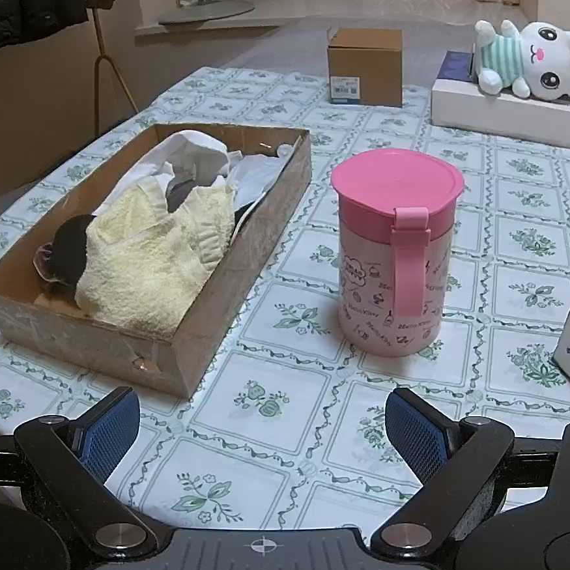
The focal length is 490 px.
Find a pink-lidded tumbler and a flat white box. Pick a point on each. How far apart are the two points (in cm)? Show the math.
Pink-lidded tumbler: pixel (395, 258), depth ≈ 30.0 cm
Flat white box: pixel (538, 122), depth ≈ 60.2 cm
Offset in the image plane ≈ 38.3 cm
Depth offset = 60.2 − 30.0 = 30.2 cm
Straight-line distance = √(offset in the image plane² + depth offset²) = √(38.3² + 30.2²) = 48.8 cm
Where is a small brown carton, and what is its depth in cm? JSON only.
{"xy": [365, 66], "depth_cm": 71.9}
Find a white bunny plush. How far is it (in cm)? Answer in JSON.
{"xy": [535, 60], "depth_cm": 56.8}
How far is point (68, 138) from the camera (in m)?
1.734
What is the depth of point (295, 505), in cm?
28.0
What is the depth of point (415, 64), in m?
0.918
